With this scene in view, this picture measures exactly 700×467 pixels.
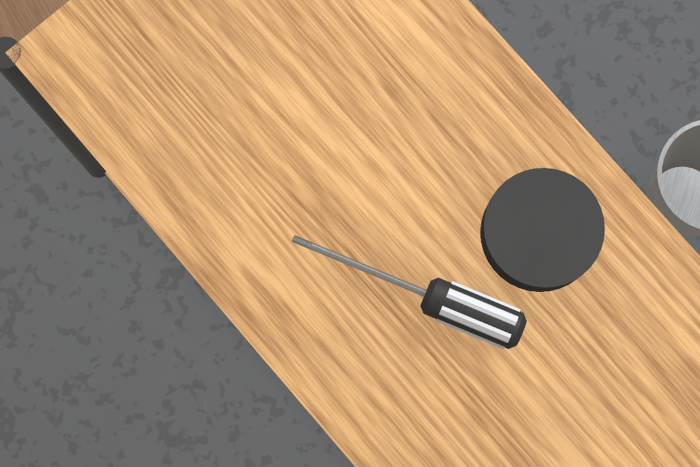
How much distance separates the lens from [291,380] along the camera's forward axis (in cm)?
75.2

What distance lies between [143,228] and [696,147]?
39.3 cm

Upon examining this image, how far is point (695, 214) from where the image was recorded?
1.070 meters

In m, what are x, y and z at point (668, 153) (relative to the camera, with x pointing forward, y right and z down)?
(1.014, 0.216, -0.054)

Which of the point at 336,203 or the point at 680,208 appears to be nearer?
the point at 336,203

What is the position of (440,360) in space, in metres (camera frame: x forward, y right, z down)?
(0.754, 0.046, 0.064)

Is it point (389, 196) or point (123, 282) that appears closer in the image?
point (389, 196)

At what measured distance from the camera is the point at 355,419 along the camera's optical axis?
29.51 inches

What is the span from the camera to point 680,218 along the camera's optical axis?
97.7 centimetres

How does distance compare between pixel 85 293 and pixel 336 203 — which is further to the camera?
pixel 85 293

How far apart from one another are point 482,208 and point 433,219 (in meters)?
0.026

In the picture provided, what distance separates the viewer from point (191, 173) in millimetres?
768

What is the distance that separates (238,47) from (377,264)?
134 mm

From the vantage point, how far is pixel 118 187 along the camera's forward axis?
106.7 centimetres

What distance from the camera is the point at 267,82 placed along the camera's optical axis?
77.5cm

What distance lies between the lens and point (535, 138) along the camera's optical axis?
771 millimetres

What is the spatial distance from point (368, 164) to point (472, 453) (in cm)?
15.6
